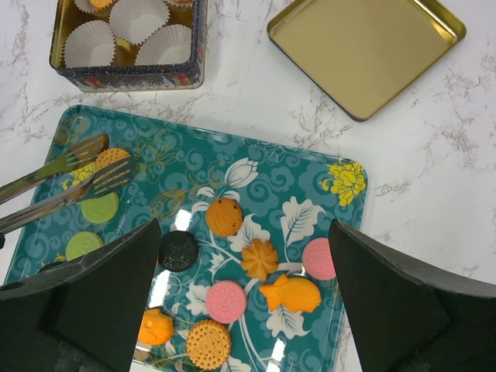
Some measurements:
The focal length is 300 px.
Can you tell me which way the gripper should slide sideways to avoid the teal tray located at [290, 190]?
left
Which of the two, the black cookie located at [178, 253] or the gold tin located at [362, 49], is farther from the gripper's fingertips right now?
gold tin
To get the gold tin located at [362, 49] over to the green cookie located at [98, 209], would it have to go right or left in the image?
left
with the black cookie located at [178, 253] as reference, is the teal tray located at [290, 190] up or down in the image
up
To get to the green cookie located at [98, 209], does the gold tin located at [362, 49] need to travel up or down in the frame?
down
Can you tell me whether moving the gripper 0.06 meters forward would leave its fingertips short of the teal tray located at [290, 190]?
Yes.
